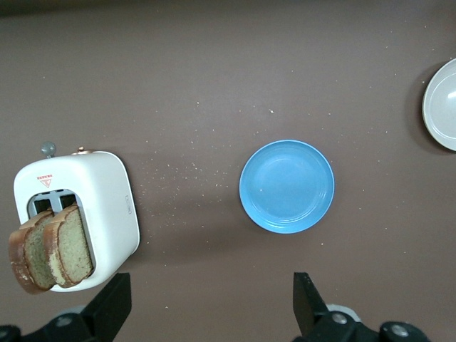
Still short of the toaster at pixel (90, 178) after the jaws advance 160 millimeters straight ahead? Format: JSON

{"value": true}

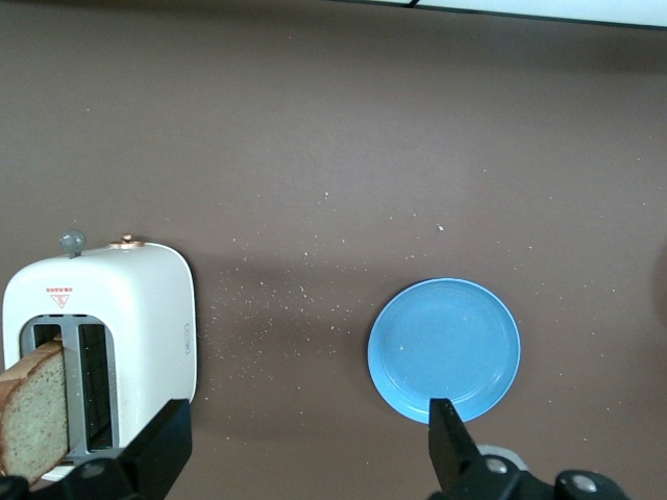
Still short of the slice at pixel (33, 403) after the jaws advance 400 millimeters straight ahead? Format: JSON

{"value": false}

